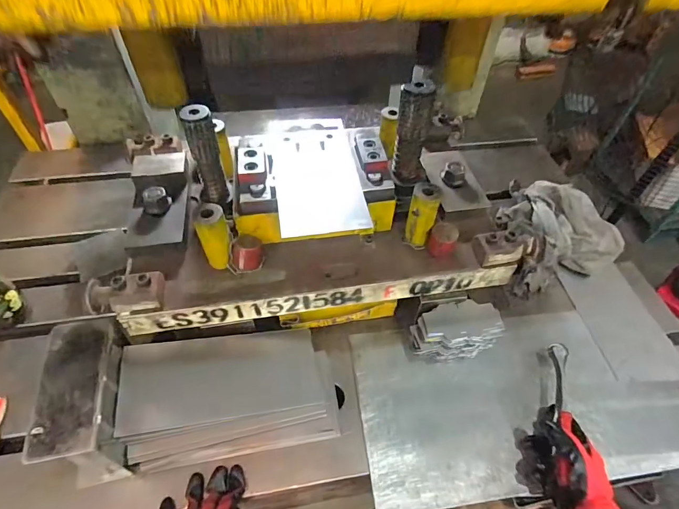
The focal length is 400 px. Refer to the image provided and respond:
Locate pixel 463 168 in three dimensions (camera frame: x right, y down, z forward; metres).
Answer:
(0.208, -0.145, 0.671)

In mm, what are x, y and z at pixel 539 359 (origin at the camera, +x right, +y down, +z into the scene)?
(326, 171, 647)

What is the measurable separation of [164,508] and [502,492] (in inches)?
17.13

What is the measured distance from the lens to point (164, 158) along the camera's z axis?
2.209 feet

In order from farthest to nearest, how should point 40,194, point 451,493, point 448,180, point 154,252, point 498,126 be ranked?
point 498,126 > point 40,194 > point 448,180 > point 154,252 > point 451,493

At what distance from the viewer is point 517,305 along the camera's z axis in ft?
2.357

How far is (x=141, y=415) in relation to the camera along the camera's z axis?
531mm

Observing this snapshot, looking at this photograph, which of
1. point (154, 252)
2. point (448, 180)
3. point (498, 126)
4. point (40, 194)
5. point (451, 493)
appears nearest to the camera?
point (451, 493)

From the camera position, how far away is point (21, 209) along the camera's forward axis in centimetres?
84.4

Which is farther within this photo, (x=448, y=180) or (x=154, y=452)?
(x=448, y=180)

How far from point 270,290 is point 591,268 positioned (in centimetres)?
60.1

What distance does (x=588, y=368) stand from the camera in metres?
0.629

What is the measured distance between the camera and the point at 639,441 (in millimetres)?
584

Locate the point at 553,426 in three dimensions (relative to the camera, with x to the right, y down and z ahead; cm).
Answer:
(27.9, 22.3, 51.7)

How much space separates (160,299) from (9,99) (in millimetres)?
894

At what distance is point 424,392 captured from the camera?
0.620 meters

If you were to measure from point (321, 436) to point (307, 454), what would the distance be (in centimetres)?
3.0

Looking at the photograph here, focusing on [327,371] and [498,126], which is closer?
[327,371]

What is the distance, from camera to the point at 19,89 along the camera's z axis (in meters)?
1.058

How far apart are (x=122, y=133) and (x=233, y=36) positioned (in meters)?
0.758

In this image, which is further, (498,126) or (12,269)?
(498,126)

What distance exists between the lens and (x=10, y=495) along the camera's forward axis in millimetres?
538

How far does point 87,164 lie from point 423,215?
80.4cm
